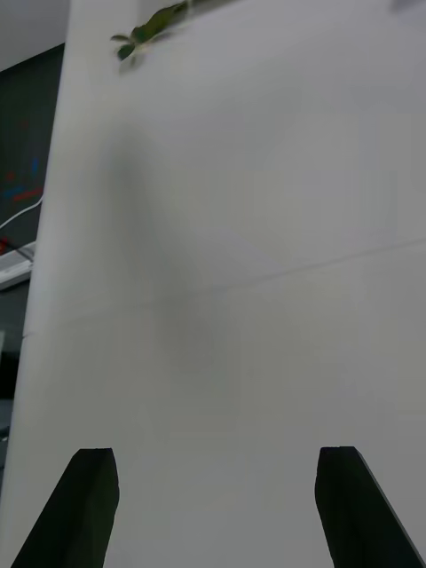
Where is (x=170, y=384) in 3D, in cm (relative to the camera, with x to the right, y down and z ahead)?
(-3.4, 8.9, 31.3)

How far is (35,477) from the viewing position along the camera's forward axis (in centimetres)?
31.9

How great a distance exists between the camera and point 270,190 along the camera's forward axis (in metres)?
0.365

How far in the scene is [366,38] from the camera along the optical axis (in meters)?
0.409

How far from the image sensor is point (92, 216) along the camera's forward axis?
43.5 centimetres

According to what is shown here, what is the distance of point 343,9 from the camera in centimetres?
44.3

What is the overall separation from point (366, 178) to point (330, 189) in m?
0.035

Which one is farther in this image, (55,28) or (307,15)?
(55,28)

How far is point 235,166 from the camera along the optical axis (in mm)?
392

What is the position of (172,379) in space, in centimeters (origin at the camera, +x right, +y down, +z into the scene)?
(-3.2, 8.5, 31.5)

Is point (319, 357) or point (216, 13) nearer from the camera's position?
point (319, 357)

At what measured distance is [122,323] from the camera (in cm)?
35.6

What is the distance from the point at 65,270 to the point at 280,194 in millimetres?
260

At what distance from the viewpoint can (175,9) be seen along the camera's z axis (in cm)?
56.1

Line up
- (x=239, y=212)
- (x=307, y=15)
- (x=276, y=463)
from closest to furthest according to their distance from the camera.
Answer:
(x=276, y=463), (x=239, y=212), (x=307, y=15)

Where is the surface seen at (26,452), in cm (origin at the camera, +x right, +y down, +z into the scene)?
(-17.6, 16.1, 33.3)

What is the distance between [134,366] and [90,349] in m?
0.058

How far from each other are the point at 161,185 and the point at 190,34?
11.38 inches

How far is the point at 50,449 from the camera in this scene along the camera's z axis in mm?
326

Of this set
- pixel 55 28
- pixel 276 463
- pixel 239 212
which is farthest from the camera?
pixel 55 28

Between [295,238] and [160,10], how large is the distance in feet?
1.621

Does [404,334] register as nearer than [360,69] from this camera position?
Yes

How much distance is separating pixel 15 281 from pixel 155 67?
4.092 ft
